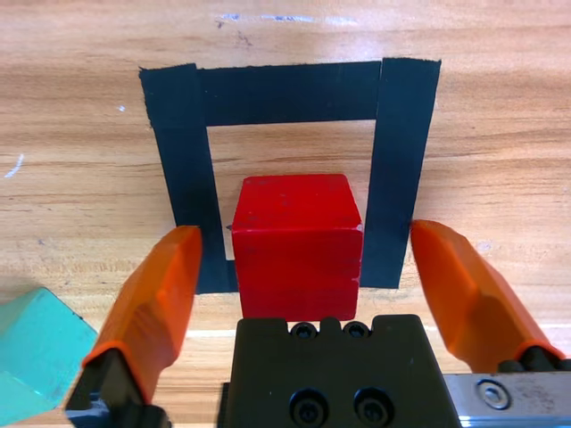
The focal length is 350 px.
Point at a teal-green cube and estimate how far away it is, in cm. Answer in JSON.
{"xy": [36, 360], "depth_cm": 15.4}
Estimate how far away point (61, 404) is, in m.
0.224
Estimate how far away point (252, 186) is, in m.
0.129
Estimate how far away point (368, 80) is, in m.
0.121
